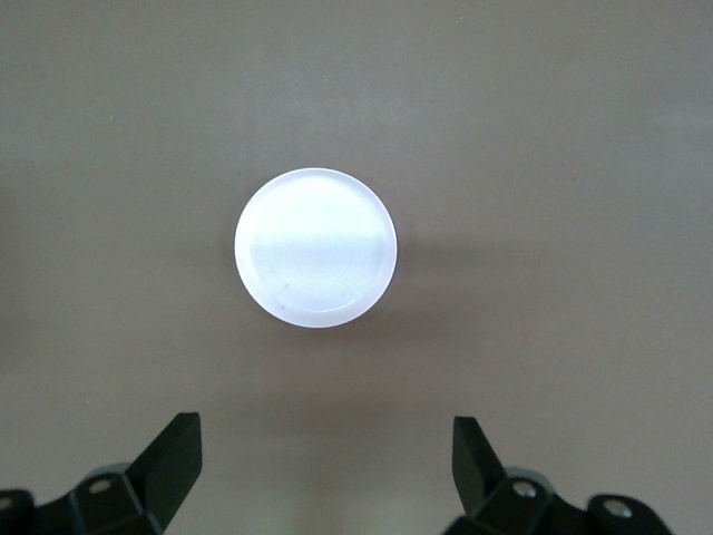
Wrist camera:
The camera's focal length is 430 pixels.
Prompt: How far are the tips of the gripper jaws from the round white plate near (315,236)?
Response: about 0.354 m

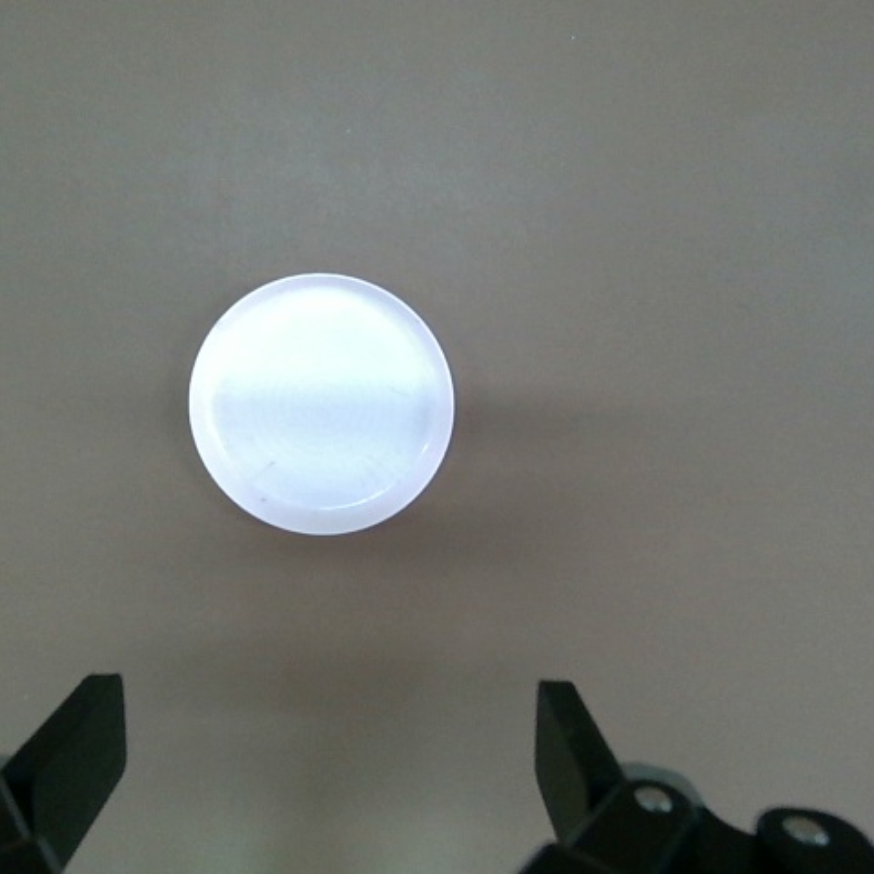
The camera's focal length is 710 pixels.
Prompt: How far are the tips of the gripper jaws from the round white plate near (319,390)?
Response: about 0.352 m

